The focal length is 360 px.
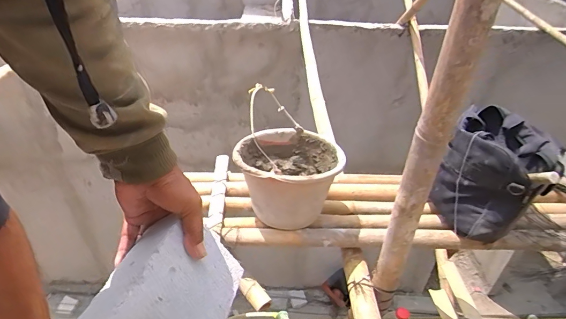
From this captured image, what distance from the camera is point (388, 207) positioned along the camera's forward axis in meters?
1.08

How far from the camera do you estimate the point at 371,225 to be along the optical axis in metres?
1.03

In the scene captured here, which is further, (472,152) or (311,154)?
(311,154)

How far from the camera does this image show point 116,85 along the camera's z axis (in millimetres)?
351

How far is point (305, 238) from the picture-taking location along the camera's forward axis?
96.7 centimetres

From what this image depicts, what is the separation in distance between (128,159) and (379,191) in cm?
90.1

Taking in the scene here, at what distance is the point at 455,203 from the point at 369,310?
0.38m

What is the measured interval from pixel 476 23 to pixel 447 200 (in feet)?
1.96

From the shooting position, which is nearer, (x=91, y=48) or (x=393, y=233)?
(x=91, y=48)

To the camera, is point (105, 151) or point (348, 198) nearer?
point (105, 151)

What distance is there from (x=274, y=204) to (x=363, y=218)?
0.955ft

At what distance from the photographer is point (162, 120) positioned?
1.264 feet

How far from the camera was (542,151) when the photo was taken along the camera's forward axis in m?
0.93

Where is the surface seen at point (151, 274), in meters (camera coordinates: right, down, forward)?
(-0.140, 0.122, 0.382)

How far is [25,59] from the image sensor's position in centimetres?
30.8

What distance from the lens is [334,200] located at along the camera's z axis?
115.9cm

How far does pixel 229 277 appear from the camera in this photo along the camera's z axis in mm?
477

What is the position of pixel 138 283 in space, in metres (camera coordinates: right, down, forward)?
(-0.148, 0.126, 0.367)

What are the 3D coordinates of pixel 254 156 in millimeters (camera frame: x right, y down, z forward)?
(-82, -10, 1042)

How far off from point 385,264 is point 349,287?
0.406 ft

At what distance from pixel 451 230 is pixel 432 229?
0.186 feet

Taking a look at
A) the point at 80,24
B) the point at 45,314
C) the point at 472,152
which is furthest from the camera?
the point at 472,152

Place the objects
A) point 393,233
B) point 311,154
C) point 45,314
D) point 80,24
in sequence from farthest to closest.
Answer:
point 311,154, point 393,233, point 45,314, point 80,24
